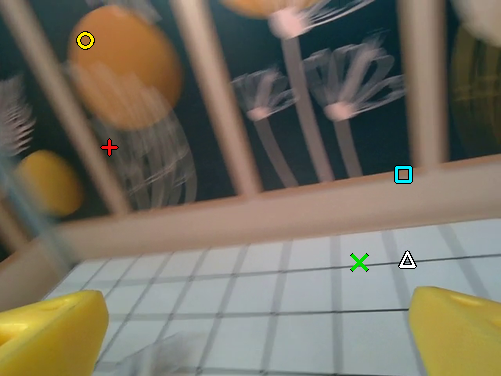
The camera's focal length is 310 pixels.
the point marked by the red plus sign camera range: 701 millimeters
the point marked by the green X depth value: 549 millimeters
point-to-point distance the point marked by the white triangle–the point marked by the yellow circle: 721 millimeters
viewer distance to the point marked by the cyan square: 584 millimeters
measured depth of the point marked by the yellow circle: 595 millimeters
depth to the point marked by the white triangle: 523 millimeters
